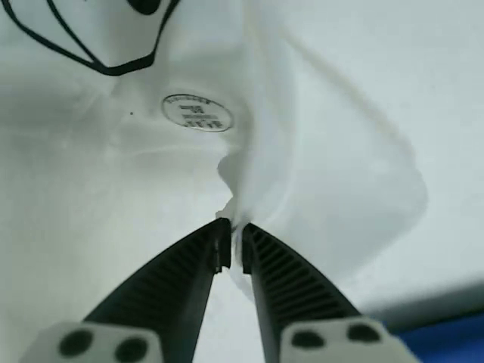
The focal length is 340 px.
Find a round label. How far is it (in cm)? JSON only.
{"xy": [197, 113], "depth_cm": 17.4}
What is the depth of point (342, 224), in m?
0.214
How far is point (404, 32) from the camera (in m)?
0.178
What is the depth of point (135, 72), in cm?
17.0
